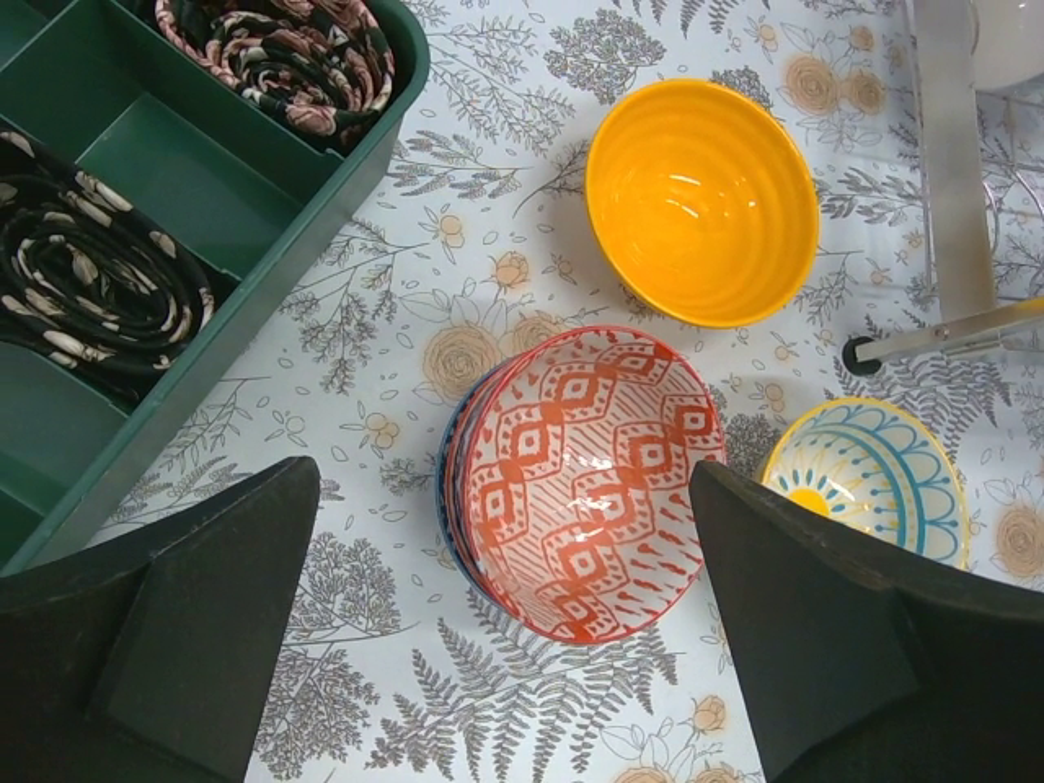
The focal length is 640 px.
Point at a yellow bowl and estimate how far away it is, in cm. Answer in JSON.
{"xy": [702, 191], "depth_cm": 34.5}
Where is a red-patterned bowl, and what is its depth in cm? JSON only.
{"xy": [592, 436], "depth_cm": 28.5}
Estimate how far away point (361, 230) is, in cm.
31.5
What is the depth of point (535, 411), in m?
0.271
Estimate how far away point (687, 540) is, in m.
0.264
